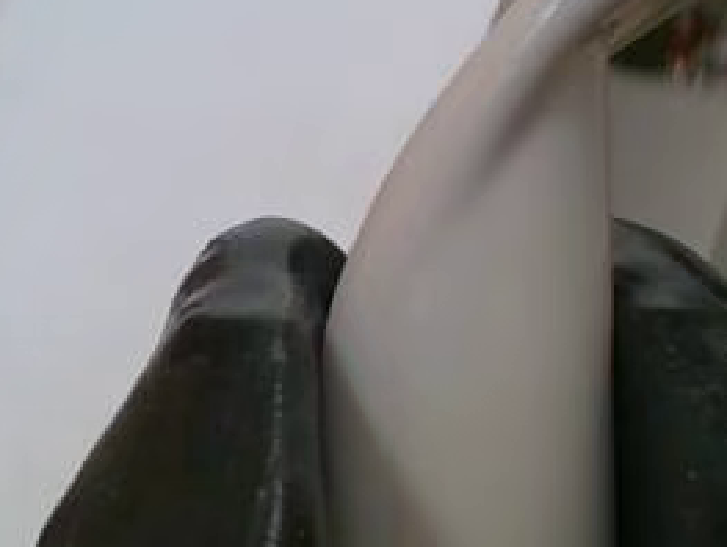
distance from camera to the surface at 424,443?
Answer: It's about 7.2 cm away.
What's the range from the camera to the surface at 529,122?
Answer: I'd estimate 7.2 cm.
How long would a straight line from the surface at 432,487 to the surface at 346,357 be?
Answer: Roughly 1.0 cm in a straight line.
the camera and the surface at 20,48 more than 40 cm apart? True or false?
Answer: true
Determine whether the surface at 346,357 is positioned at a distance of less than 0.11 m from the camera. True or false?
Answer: true
